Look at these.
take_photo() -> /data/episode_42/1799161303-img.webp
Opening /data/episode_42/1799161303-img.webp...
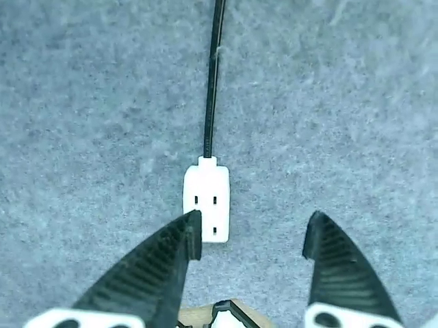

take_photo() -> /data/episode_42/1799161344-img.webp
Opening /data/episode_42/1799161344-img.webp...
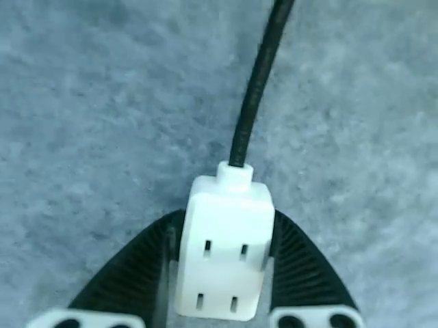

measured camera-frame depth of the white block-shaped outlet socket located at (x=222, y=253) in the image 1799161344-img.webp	10.5 centimeters
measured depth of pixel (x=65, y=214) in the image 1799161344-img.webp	12.6 centimeters
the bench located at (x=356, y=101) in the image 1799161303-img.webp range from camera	18.4 centimeters
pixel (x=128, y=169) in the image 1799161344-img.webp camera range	11.8 centimeters
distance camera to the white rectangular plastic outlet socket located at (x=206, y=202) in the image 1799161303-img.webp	20.0 centimeters
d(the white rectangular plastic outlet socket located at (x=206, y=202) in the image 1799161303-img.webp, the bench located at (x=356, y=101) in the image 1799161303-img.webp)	11.0 centimeters
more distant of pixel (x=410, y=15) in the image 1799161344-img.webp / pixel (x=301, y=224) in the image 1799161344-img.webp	pixel (x=301, y=224) in the image 1799161344-img.webp
